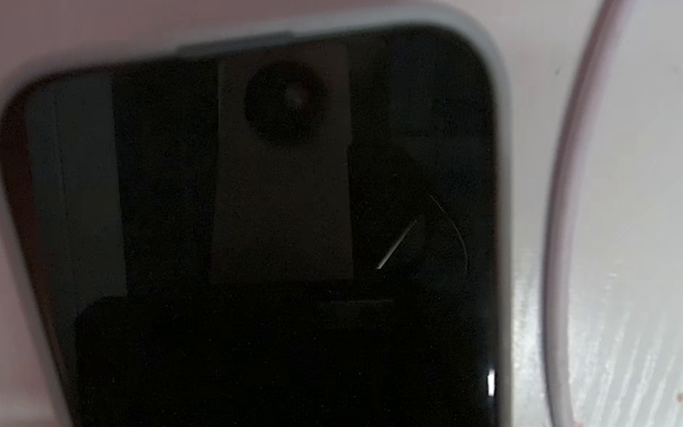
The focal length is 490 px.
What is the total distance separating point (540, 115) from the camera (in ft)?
0.32

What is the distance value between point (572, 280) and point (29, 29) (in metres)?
0.11

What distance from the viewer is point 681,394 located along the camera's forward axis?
0.378 ft

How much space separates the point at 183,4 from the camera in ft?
0.28

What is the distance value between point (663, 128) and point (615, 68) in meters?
0.02

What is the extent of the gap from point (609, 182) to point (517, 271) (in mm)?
24

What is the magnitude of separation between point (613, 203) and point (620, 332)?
2.8cm

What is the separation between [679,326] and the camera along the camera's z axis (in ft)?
0.36

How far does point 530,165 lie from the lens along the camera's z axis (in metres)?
0.10

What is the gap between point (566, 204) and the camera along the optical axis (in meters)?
0.10

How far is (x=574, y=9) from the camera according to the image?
0.303 feet

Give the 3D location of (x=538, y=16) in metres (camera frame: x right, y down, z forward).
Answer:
(0.034, -0.032, 0.092)

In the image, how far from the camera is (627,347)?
0.11 meters

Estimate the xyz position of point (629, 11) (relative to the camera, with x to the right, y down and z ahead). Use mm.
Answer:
(51, -33, 94)

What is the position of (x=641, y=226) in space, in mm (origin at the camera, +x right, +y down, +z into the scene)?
(61, 3, 104)

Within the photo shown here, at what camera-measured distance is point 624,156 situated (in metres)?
0.10
